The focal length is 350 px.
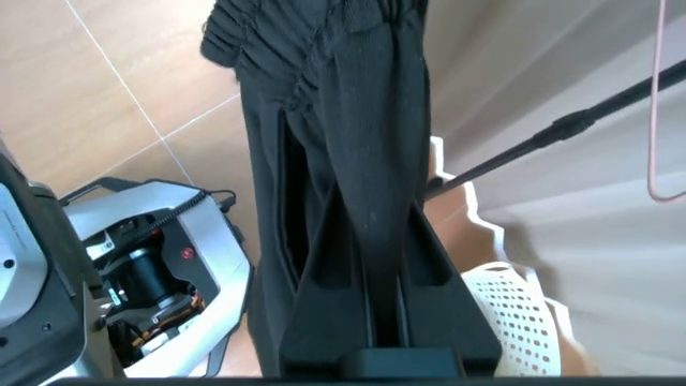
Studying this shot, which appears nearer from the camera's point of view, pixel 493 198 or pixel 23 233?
pixel 23 233

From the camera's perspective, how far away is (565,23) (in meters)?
0.70

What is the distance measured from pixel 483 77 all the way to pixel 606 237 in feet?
1.75

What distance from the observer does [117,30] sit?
1.23 metres

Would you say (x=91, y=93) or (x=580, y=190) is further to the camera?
(x=91, y=93)

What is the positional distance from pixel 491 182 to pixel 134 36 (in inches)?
54.54

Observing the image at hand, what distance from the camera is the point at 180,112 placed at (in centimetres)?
121.7

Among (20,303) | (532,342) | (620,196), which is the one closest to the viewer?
(20,303)

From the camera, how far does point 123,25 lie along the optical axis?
123.4 cm

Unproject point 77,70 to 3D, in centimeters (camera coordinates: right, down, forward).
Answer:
(-89.9, -43.3, 116.2)

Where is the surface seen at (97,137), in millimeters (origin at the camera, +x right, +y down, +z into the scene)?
(-808, -195, 1131)

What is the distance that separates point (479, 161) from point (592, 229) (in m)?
0.39

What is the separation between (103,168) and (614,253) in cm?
152.9

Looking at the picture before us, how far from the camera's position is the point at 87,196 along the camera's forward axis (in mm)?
918

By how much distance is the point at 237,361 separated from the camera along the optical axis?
3.447 ft

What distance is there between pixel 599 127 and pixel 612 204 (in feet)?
0.67

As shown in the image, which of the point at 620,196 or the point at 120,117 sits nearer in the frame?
the point at 620,196

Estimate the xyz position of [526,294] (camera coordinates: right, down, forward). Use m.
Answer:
(0.553, 0.290, 1.010)

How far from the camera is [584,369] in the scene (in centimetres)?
127.9

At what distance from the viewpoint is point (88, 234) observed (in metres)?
0.84

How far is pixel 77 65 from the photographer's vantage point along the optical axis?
45.82 inches

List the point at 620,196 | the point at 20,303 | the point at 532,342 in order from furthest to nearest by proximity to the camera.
the point at 532,342 → the point at 620,196 → the point at 20,303

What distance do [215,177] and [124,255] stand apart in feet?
1.33
